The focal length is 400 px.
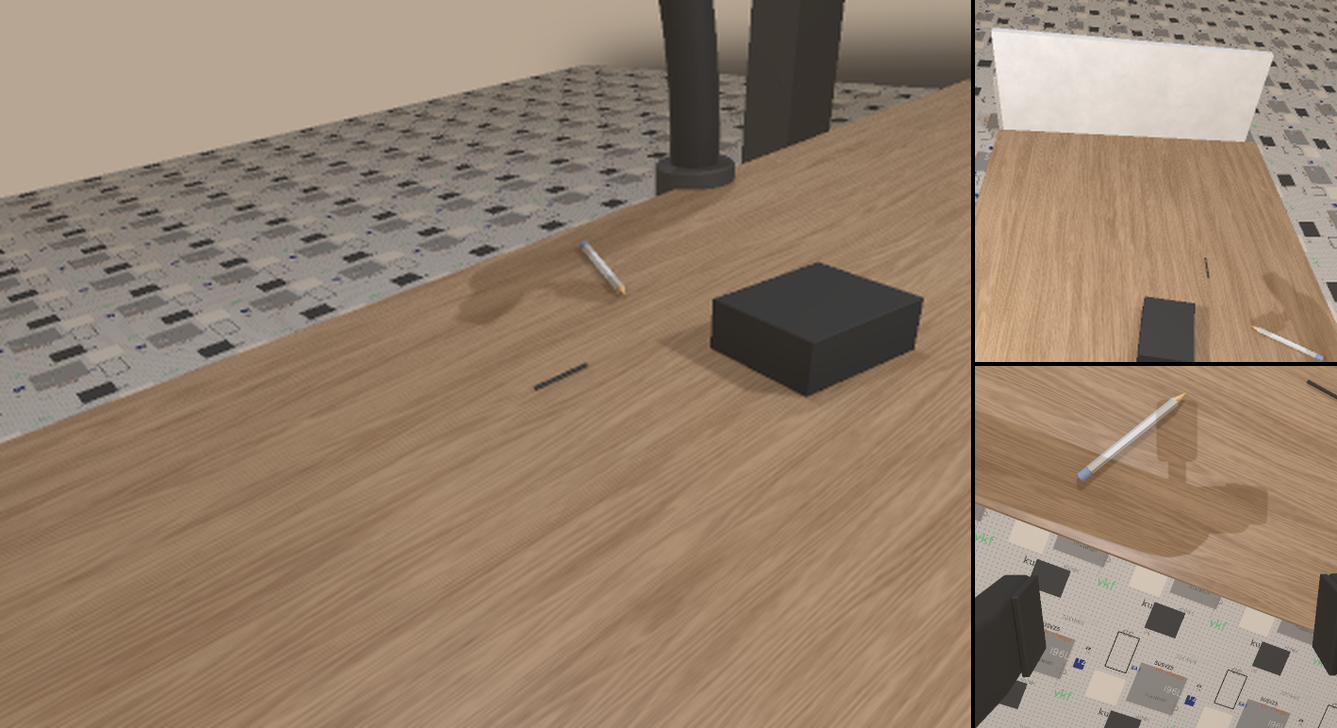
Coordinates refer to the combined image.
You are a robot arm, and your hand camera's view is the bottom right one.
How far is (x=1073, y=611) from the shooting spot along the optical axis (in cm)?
109.5

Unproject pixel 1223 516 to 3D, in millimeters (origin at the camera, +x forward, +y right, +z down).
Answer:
(379, 64, -29)

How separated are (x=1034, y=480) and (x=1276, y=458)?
0.23 m

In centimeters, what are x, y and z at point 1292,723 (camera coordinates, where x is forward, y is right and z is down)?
(117.1, 40.5, 52.5)

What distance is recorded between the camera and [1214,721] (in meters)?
1.16

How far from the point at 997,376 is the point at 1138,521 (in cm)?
17.4

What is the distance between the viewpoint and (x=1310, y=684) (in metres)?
1.16

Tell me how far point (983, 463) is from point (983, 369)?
80mm

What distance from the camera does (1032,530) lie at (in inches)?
41.86

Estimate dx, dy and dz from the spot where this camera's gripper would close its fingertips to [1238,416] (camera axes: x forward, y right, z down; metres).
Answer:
(0.251, 0.070, -0.140)

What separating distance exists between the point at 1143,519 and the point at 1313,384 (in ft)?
0.67

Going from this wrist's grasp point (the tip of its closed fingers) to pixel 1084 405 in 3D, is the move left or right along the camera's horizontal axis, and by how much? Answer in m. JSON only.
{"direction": "left", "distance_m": 0.070}

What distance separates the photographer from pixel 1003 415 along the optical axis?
358mm

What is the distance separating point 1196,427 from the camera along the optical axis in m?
0.37

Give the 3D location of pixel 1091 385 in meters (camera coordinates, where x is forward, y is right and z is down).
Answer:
(0.359, -0.057, -0.143)

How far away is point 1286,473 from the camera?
0.38m

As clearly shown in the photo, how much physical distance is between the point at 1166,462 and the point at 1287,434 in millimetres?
118

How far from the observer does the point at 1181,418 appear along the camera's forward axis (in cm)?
36.6

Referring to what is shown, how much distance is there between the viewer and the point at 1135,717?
1.14 metres

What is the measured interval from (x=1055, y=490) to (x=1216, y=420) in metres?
0.16
